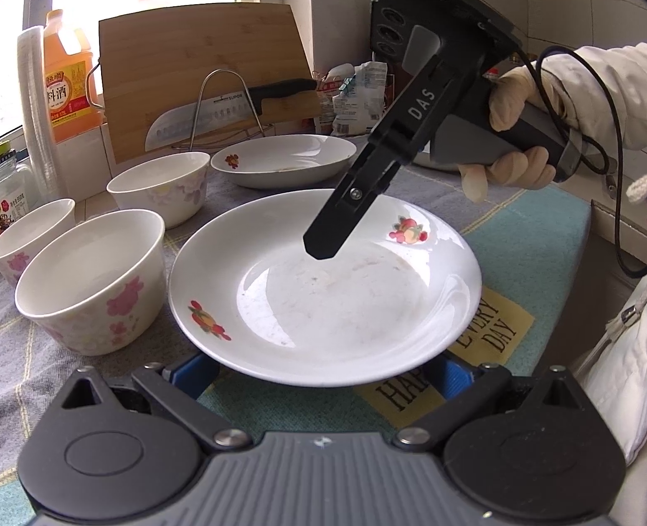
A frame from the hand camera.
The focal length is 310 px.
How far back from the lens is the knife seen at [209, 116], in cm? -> Looks like 39.0 centimetres.
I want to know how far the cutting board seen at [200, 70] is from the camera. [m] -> I'd say 0.374 metres.
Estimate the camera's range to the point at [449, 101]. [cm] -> The point at [449, 101] sits about 11.6 centimetres away.
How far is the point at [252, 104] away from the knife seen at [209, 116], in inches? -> That's roughly 2.8 inches.
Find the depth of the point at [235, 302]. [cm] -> I'd say 17.4 centimetres.
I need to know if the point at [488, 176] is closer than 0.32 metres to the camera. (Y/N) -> Y
